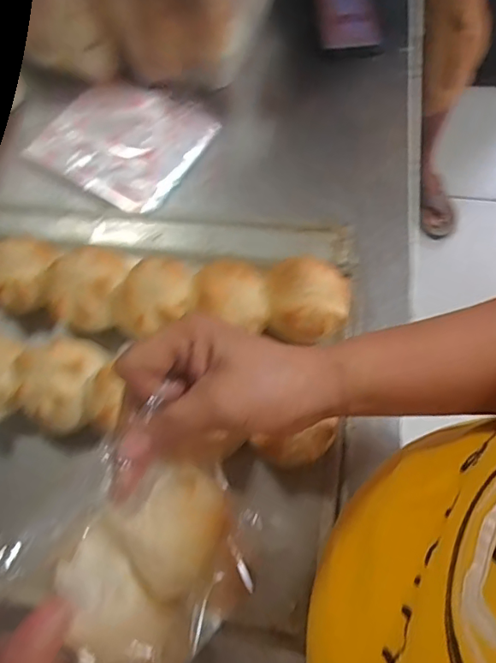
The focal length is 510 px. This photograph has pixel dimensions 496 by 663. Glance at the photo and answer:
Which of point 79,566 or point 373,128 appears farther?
point 373,128

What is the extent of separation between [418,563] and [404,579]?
0.01m

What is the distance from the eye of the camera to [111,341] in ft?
1.59

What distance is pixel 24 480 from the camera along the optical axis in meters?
0.45

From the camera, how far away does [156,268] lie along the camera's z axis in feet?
1.54

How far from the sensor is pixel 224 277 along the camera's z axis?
1.498 ft

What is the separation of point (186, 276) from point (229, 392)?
24.6 centimetres

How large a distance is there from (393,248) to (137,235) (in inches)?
10.93

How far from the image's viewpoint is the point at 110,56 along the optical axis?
2.039 ft

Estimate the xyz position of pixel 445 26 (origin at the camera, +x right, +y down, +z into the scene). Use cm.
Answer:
(36.5, -56.0, 93.3)

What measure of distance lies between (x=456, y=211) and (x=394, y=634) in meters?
1.40

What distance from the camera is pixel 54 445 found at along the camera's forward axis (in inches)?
17.56

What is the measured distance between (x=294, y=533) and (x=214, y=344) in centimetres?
22.8

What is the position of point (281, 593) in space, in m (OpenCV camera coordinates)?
(0.027, 0.206, 0.399)

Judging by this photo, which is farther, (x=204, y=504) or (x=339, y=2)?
(x=339, y=2)

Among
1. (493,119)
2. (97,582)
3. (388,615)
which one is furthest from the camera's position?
(493,119)

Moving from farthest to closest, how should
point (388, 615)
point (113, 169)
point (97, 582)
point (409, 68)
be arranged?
point (409, 68) → point (113, 169) → point (97, 582) → point (388, 615)

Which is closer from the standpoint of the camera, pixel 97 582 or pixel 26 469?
pixel 97 582

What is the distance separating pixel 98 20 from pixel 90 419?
0.46 metres

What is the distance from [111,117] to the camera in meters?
0.62

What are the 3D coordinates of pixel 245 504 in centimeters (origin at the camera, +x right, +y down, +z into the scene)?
(-0.2, 14.3, 41.8)

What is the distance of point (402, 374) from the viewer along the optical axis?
0.27 meters

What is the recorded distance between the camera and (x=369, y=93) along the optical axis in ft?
2.24
